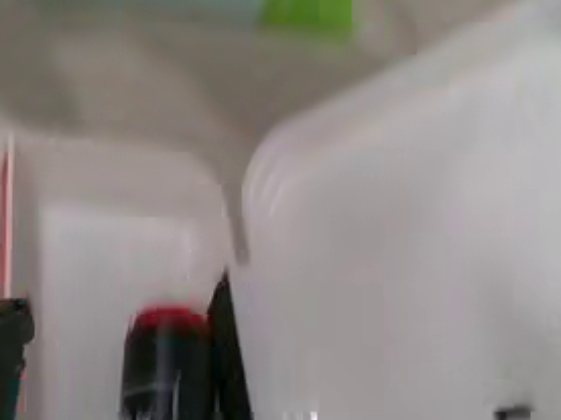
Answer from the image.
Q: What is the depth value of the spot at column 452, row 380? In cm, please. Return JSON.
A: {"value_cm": 14.5}
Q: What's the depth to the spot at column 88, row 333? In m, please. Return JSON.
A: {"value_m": 0.168}
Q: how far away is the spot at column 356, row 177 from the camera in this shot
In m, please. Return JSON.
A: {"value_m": 0.169}
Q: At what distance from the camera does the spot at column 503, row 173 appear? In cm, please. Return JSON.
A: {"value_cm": 15.4}
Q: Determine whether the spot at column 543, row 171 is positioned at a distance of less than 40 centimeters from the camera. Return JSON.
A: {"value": true}
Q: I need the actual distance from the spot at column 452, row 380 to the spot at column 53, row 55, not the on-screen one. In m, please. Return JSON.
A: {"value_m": 0.134}
